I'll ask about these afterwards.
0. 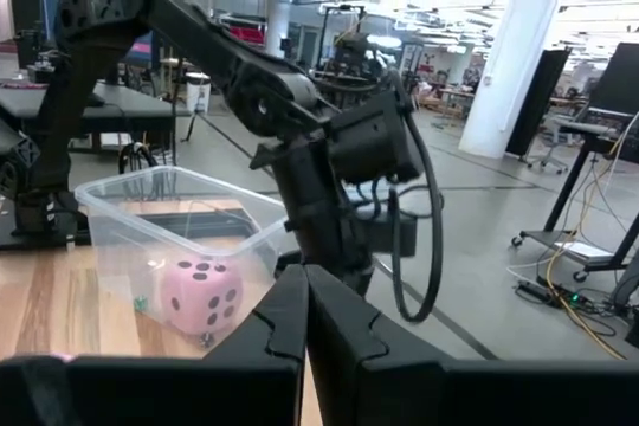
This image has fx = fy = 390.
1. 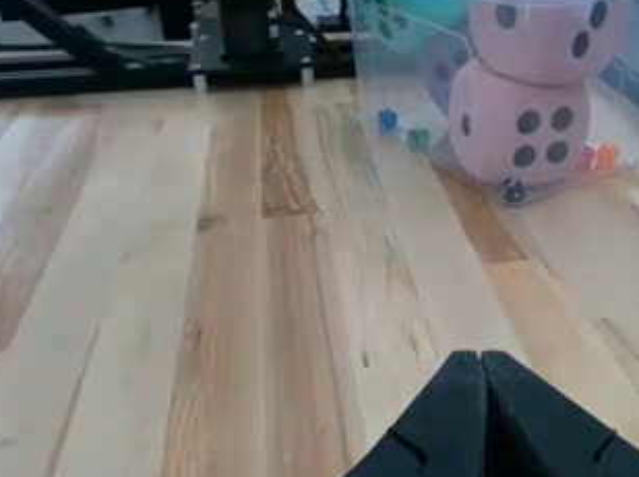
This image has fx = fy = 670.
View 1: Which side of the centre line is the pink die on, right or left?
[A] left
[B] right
[B] right
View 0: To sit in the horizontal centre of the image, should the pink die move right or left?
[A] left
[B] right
[B] right
